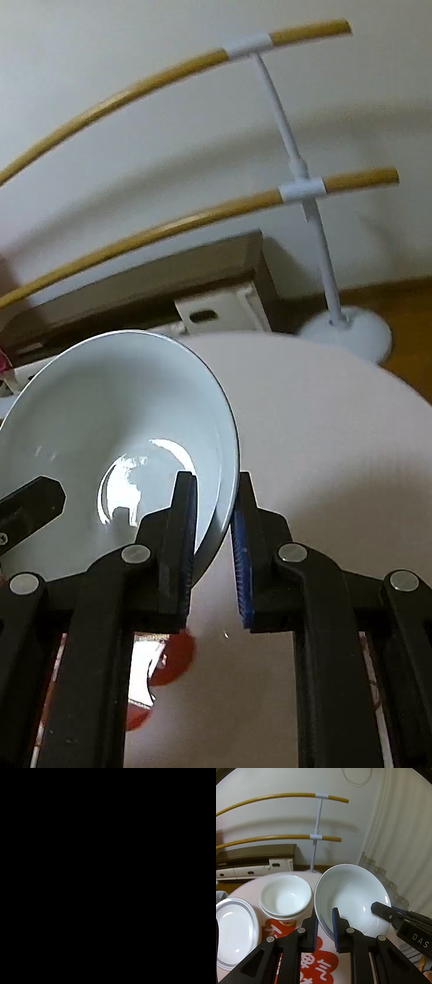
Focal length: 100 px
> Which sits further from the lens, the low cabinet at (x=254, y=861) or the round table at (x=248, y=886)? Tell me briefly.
the low cabinet
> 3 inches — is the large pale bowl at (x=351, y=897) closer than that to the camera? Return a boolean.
false
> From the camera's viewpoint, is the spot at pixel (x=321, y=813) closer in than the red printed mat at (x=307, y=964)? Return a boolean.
false
